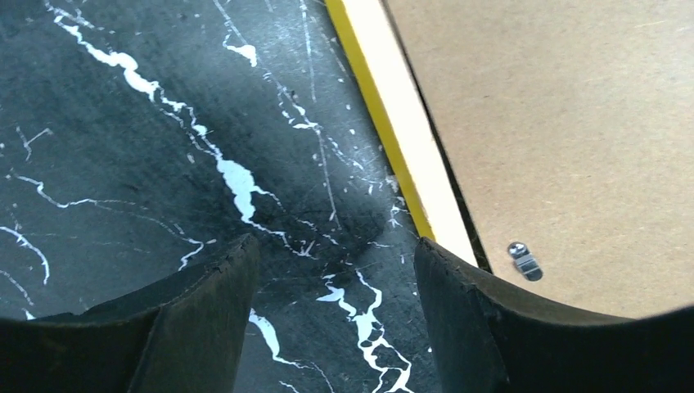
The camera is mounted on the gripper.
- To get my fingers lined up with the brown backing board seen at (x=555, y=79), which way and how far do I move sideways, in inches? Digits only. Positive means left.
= -3.8
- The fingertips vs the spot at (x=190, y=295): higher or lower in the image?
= higher
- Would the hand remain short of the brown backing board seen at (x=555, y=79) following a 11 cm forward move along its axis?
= no
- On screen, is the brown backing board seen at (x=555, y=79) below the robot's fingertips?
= no
